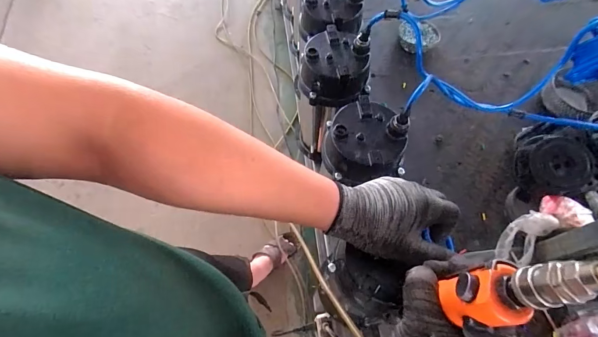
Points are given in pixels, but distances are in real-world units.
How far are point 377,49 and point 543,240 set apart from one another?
0.576 meters

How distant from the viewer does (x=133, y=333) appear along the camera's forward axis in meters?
0.221

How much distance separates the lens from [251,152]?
0.323m

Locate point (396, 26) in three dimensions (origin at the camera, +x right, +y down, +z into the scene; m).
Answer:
(0.265, -0.385, 0.891)

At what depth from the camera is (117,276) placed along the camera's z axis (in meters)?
0.231

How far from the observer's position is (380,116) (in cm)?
47.6

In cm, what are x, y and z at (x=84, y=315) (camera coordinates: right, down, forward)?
(-12.8, 8.8, 19.6)

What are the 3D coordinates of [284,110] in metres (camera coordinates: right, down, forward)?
(-0.077, -0.313, 1.771)

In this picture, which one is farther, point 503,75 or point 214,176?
point 503,75

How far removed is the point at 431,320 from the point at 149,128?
0.270 meters

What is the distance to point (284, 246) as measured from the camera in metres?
1.372

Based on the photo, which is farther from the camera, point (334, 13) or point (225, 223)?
point (225, 223)

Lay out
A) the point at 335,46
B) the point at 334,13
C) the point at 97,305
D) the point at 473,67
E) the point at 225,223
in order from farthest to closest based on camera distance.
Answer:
the point at 225,223
the point at 473,67
the point at 334,13
the point at 335,46
the point at 97,305

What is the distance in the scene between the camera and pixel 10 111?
0.707 ft

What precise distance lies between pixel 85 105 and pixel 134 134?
0.126ft

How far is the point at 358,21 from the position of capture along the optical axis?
2.001 ft

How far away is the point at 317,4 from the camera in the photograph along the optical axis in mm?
608

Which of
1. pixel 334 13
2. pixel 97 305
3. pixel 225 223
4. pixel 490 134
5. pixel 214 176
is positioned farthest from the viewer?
pixel 225 223

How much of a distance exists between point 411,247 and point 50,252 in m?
0.308

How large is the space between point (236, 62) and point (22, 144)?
1761 mm

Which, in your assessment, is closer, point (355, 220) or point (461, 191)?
point (355, 220)

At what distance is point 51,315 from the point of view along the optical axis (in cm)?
18.1

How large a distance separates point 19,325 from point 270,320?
46.52 inches
